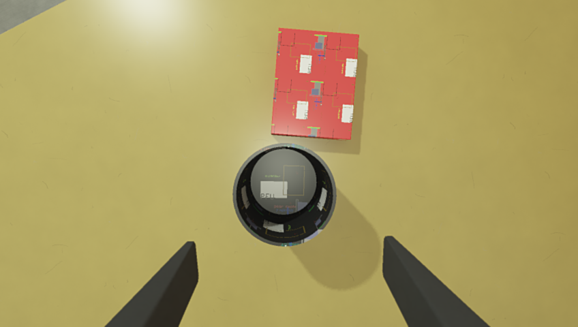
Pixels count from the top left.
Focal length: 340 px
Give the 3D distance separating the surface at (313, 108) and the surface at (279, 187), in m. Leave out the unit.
0.104

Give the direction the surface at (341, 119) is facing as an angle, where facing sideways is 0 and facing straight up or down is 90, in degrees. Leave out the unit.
90

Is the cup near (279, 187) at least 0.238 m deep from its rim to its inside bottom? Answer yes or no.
No

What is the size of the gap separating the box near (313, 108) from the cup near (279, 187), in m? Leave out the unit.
0.013

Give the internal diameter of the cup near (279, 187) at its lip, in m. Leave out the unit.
0.084

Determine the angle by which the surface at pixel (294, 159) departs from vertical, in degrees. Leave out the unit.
90

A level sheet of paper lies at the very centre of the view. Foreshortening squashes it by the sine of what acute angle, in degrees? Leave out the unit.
87

